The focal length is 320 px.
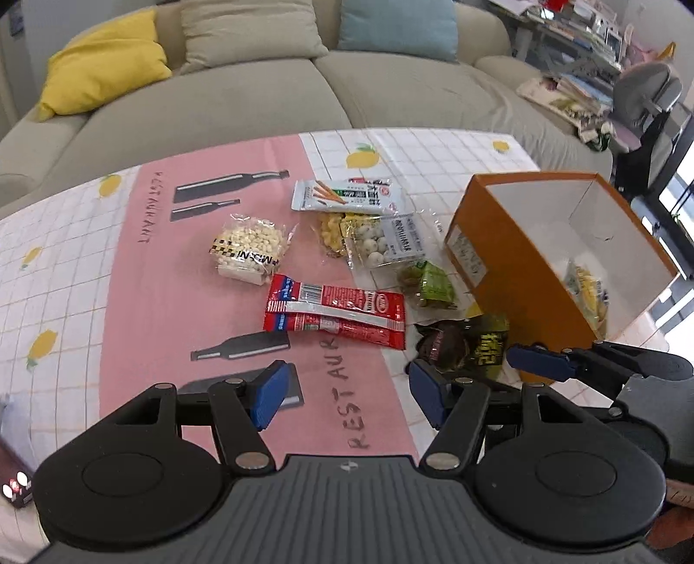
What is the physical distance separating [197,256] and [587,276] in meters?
0.452

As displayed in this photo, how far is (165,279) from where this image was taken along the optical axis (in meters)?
0.320

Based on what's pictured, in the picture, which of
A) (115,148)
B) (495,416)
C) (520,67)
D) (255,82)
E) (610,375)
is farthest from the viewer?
(520,67)

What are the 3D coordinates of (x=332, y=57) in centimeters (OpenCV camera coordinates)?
(-5.0, -68.5, 78.0)

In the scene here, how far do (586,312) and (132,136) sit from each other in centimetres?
80.2

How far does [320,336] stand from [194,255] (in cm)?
17.6

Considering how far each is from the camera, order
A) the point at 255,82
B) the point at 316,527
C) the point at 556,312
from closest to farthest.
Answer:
the point at 316,527
the point at 556,312
the point at 255,82

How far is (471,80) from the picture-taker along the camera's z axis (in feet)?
2.580

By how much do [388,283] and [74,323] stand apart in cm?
37.0

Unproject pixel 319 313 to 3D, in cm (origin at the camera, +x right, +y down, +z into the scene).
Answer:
(-2.7, 2.1, 29.2)

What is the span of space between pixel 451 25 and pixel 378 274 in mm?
1096

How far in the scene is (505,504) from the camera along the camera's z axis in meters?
0.044

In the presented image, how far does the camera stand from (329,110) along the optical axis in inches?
23.22

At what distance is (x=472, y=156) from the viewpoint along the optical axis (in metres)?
0.528

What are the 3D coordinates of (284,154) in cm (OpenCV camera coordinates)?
(-10.1, -21.2, 46.9)

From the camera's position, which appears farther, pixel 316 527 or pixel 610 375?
pixel 610 375

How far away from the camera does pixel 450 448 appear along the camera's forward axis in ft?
0.210

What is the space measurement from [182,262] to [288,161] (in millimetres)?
226

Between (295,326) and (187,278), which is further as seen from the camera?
(187,278)

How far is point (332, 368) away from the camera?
0.285 m

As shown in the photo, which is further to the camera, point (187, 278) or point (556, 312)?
point (187, 278)

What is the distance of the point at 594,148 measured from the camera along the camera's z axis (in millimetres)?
764

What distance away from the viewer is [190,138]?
19.41 inches
